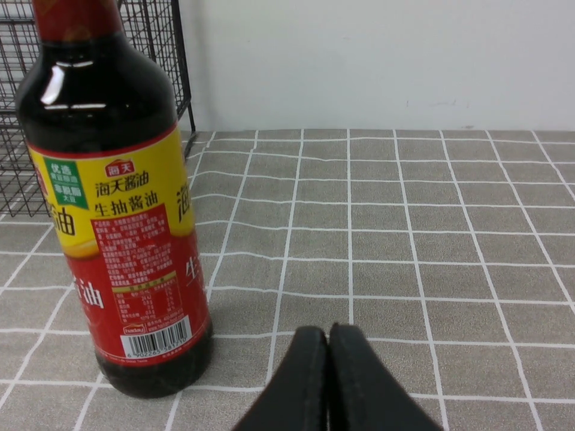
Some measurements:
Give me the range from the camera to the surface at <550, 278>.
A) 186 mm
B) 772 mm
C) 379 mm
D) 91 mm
C)
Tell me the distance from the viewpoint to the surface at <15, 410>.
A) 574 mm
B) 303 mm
B)
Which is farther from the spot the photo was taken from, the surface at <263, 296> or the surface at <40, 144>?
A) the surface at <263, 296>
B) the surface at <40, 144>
A)
